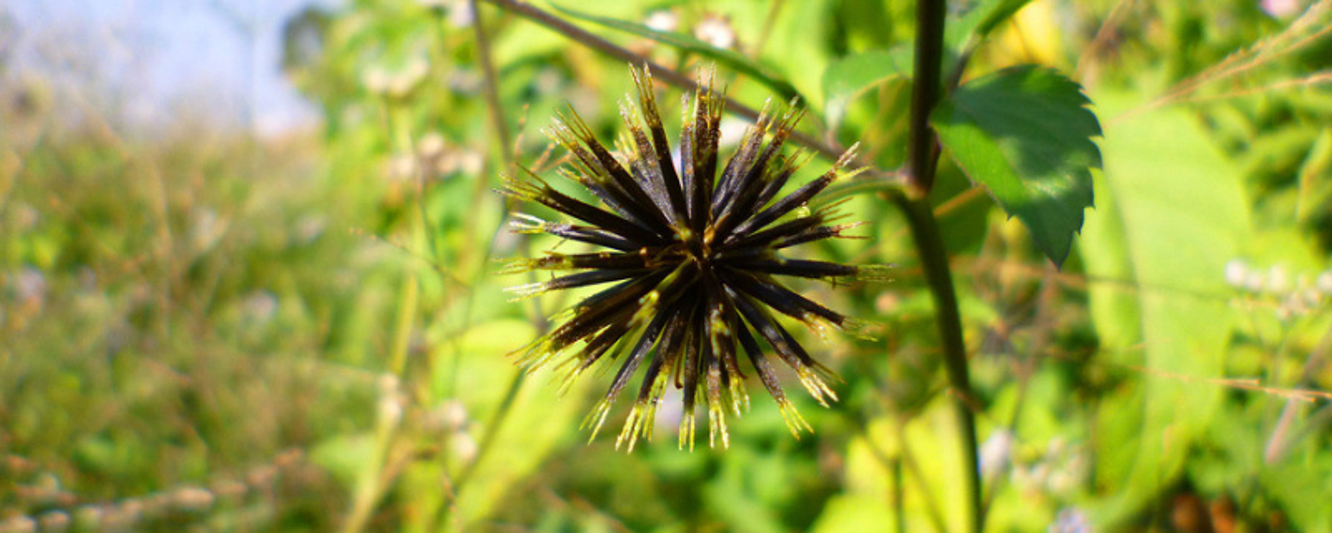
If I drew a straight line from the dark spiky seed at column 683, row 264 to the sunlit leaf at column 1026, row 149, how long would it be?
(A) 4.9 inches
(B) 0.9 inches
(C) 1.6 inches
(D) 2.8 inches
B
Determine the physical width of the dark spiky seed.
(A) 1.9 inches
(B) 1.0 inches
B
how wide would u say the sunlit leaf at column 1026, row 149 is
Report lengths in inches.
0.5 inches
